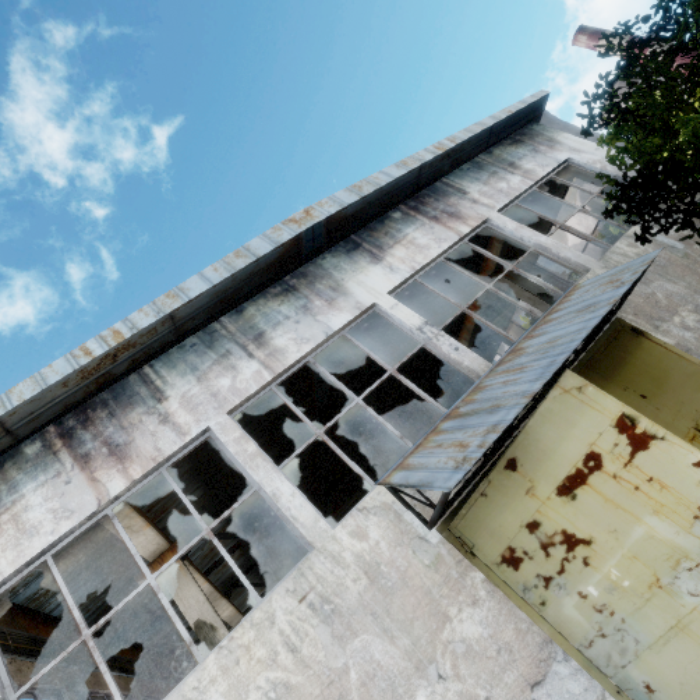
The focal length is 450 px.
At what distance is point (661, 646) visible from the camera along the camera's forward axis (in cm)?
522

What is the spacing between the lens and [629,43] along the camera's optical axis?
865cm

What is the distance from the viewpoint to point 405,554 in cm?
631

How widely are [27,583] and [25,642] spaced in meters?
1.17

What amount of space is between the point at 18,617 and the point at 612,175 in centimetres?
1774

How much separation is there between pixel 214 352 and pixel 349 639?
201 inches

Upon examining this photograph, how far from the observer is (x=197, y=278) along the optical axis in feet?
28.0

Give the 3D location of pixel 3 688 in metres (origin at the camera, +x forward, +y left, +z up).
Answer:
(5.34, 4.18, -4.06)

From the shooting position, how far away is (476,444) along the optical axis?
5.81m

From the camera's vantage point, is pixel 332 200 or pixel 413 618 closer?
pixel 413 618

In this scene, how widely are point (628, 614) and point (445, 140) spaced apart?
431 inches

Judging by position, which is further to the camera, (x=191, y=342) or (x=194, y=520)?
(x=194, y=520)

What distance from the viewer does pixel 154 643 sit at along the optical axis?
54.0 feet

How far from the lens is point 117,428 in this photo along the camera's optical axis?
7.32m

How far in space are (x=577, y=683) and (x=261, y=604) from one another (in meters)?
3.85

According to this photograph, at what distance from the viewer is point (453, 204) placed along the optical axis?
11.4 m

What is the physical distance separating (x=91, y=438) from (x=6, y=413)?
4.16ft

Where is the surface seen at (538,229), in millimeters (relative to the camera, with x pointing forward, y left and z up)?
(16022, -6655, 4320)

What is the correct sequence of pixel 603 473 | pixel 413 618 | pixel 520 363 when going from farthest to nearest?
pixel 520 363 > pixel 413 618 > pixel 603 473

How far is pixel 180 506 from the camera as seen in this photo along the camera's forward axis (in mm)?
12291

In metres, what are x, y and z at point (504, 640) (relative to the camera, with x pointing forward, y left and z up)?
(5.75, -1.87, -3.55)

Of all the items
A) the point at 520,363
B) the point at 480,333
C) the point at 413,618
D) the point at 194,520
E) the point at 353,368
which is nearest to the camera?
the point at 413,618

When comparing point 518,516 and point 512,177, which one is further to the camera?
point 512,177
